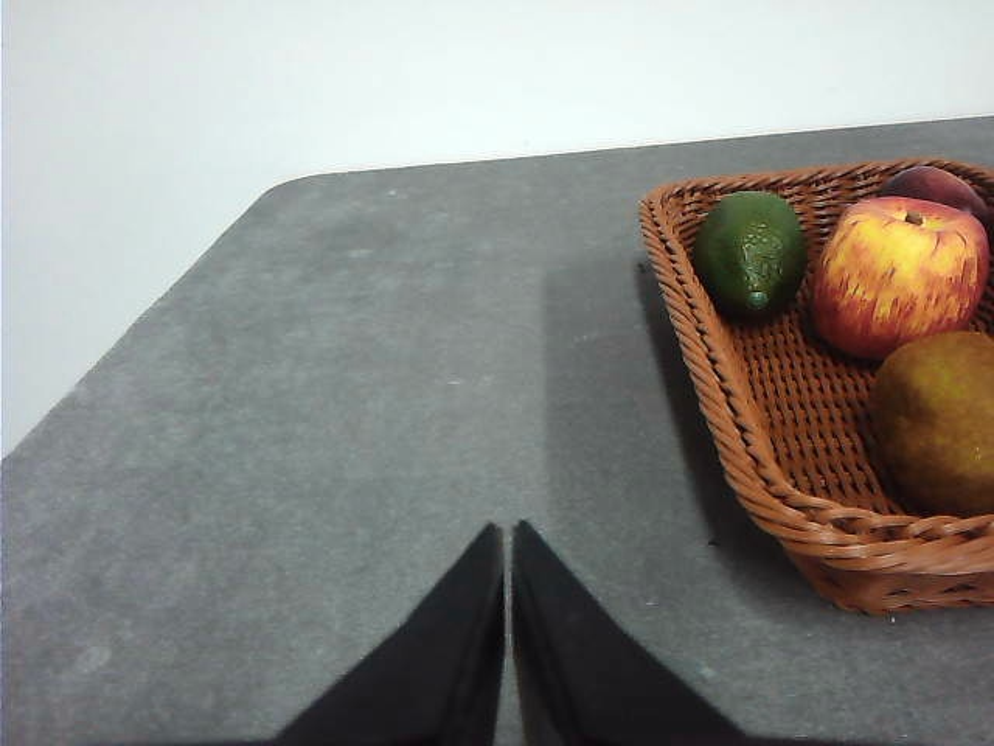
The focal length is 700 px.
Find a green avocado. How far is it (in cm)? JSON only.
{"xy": [750, 255], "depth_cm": 34.7}
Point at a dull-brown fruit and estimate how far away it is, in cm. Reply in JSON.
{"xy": [937, 421], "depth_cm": 24.1}
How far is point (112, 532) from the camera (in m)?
0.302
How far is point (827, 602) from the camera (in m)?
0.240
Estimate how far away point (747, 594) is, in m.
0.246
